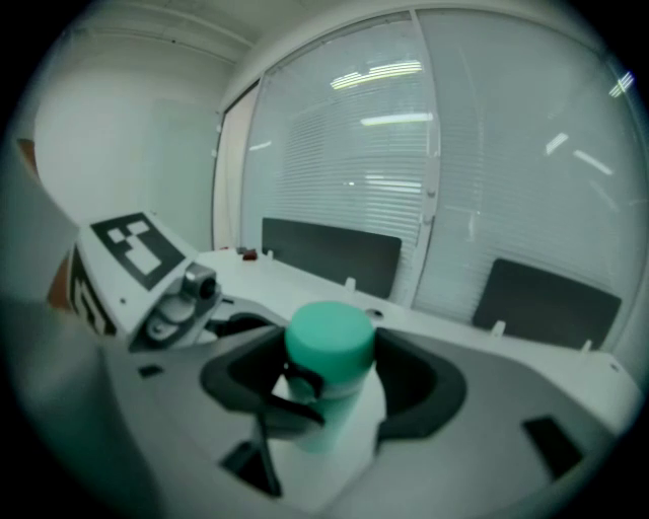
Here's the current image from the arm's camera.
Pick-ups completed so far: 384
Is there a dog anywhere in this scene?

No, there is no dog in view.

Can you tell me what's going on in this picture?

A fisheye camera looks past a gripper's dark fingers around a green-topped container, with white desks, dark panels and large glass panes behind.

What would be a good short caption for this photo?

Gripper view in a bright office

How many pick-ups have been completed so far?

So far, 384 pick-ups have been completed.

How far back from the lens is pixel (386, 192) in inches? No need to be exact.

20

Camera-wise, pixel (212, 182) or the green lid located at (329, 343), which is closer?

green lid located at (329, 343)

